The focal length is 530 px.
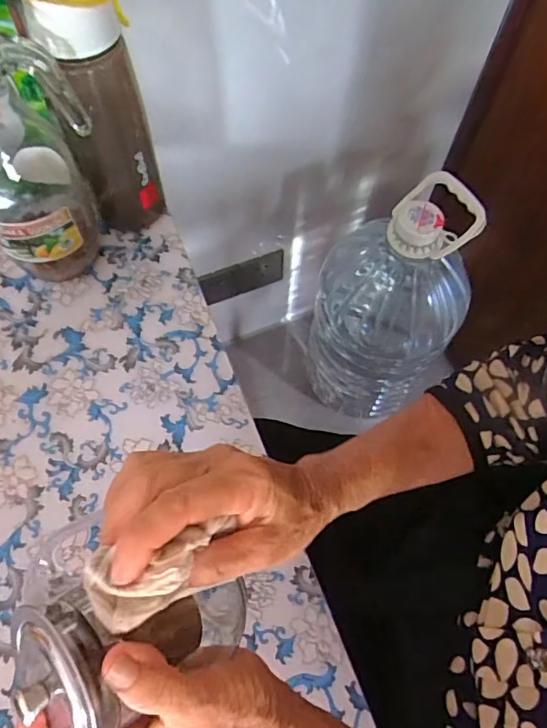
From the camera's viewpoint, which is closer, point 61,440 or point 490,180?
point 61,440

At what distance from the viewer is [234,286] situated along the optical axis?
931 millimetres

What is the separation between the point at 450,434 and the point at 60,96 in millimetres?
369

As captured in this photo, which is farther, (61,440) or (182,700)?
(61,440)

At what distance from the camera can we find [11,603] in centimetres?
41.0

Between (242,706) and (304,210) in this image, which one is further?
(304,210)

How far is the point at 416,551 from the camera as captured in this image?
17.65 inches

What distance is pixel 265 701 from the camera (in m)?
0.27

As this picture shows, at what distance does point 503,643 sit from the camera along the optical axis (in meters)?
0.33

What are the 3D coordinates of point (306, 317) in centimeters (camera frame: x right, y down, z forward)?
(6.9, -9.8, 112.3)

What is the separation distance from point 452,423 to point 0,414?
0.38m

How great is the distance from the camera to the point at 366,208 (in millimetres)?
899

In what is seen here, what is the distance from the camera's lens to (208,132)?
2.089 ft

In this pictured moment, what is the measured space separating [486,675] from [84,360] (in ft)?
1.32

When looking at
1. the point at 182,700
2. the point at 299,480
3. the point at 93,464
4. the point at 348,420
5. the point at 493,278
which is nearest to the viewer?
the point at 182,700

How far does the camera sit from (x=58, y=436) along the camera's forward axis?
1.532ft

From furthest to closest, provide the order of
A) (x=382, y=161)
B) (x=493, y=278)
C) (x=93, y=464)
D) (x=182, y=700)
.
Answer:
1. (x=493, y=278)
2. (x=382, y=161)
3. (x=93, y=464)
4. (x=182, y=700)

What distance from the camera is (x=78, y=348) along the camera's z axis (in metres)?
0.50

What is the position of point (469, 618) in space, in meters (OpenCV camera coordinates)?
(0.138, 0.180, 0.375)

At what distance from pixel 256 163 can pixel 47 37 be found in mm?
350

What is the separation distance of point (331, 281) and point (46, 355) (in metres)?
0.45

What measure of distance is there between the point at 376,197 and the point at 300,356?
38.6 centimetres

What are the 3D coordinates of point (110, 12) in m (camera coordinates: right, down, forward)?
(-0.121, -0.261, 0.395)
